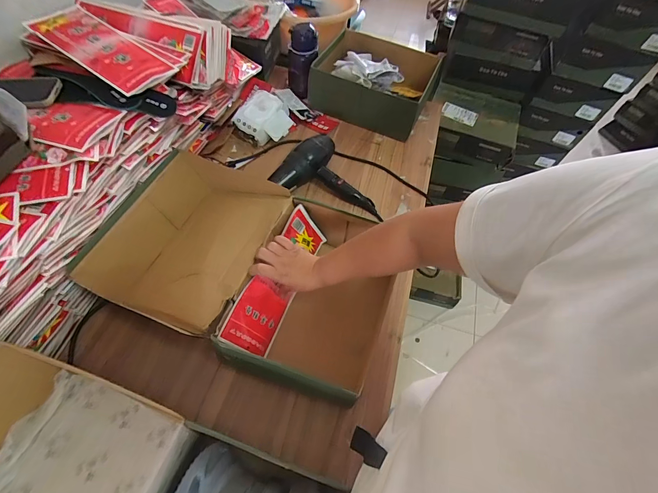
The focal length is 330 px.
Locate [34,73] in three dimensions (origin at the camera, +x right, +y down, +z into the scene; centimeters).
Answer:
(-56.5, -33.2, 63.5)

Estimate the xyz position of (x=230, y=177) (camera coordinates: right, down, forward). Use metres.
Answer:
(-0.215, -0.150, 0.721)

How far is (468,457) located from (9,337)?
0.651m

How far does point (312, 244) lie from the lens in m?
0.717

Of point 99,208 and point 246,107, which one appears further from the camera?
point 246,107

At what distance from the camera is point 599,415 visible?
6.33 inches

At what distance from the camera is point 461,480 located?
198 mm

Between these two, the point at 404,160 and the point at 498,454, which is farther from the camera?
the point at 404,160

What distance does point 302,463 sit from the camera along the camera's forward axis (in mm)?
529

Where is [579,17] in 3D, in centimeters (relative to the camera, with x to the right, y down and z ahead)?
(81.6, -74.6, 107.9)

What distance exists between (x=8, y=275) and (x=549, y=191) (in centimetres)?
65.4

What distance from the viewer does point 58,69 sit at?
0.640 m

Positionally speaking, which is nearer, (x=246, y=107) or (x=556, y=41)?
(x=246, y=107)

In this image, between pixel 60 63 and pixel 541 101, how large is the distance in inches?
57.92

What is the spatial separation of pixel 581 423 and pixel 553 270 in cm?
8.9

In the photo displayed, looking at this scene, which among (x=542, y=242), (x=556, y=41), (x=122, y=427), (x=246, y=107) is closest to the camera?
(x=542, y=242)

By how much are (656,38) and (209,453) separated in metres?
1.586

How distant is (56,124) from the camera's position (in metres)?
0.569

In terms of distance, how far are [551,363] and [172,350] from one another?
2.087 feet

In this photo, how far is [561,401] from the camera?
17.6 cm

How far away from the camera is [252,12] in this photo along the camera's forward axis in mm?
975

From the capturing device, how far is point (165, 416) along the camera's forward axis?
44.5 centimetres

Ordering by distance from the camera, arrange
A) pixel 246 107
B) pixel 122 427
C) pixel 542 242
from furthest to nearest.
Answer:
1. pixel 246 107
2. pixel 122 427
3. pixel 542 242
